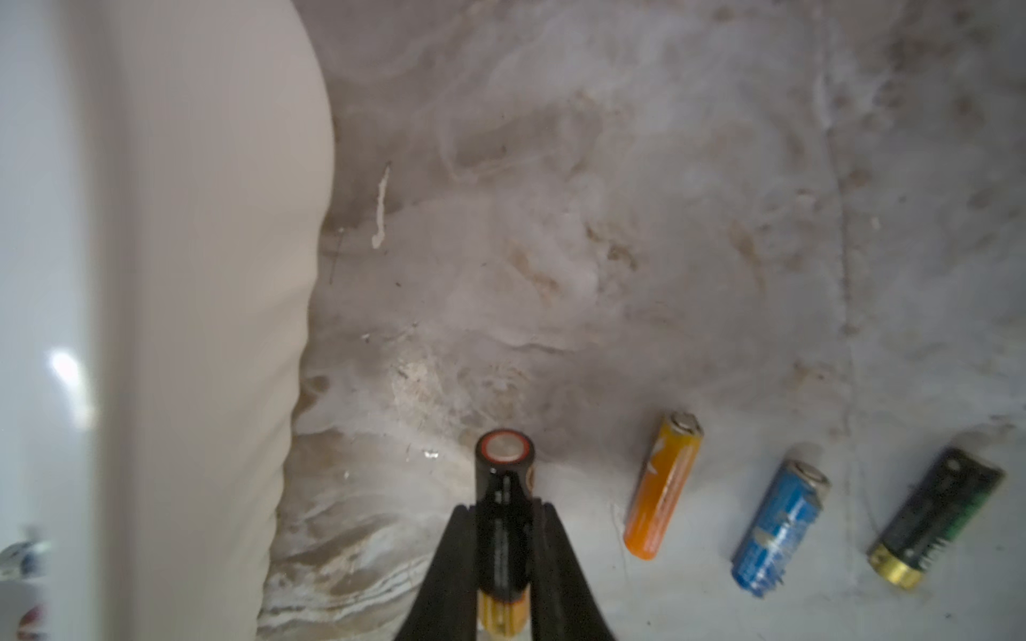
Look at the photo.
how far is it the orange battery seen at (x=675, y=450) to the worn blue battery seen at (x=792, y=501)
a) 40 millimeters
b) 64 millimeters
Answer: a
